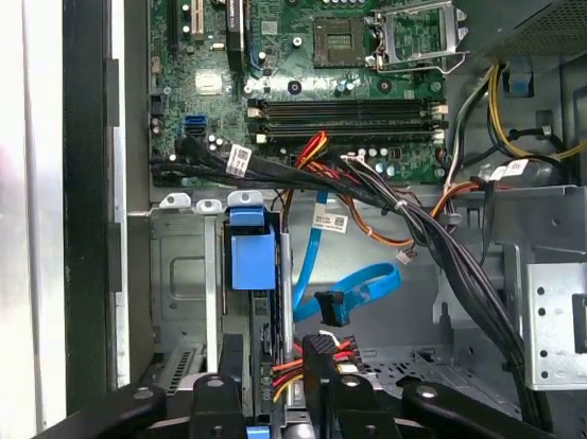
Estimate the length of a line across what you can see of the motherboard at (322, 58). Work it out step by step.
Actual size ≈ 21.6 cm
Edge pixels: (151, 58), (415, 58)
Apparent size = 415 - 151 = 264 px
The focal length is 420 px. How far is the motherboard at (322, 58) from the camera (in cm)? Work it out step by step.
Distance = focal length * actual size / apparent size = 420 * 21.6 / 264 = 34.4 cm
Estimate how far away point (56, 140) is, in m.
0.37
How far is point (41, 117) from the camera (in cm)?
37.2
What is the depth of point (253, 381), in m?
0.21
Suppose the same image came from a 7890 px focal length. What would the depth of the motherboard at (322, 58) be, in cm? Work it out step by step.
Distance = focal length * actual size / apparent size = 7890 * 21.6 / 264 = 645.5 cm
